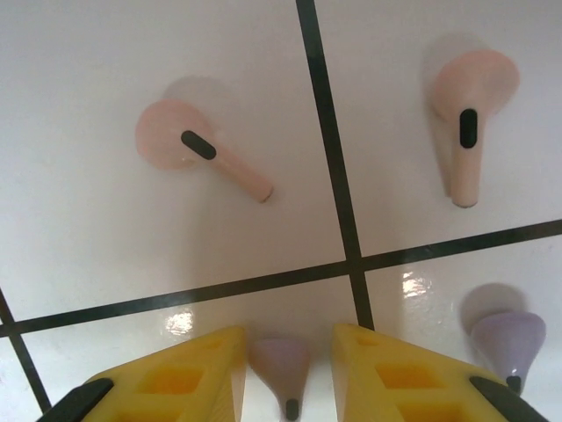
Taking 14 centimetres as the threshold, is point (470,105) beyond it from the camera?
[A] Yes
[B] No
B
From this vantage point, how far off is the lilac earbud at (279,359)?
[A] 15.6 centimetres
[B] 8.8 centimetres
B
I'm wondering how far point (133,14) is from the lilac earbud at (279,359).
[A] 18.2 centimetres
[B] 8.9 centimetres
[C] 37.2 centimetres
[D] 76.0 centimetres
B
depth from camera for point (103,97)
[A] 12.1 centimetres
[B] 17.8 centimetres
[C] 5.7 centimetres
[D] 8.3 centimetres
D
Please report the distance between the lens and point (133,14).
[A] 3.7 centimetres
[B] 7.8 centimetres
B
What depth would a depth sensor at the camera report for point (290,175)?
[A] 5.2 centimetres
[B] 3.2 centimetres
[C] 8.5 centimetres
C
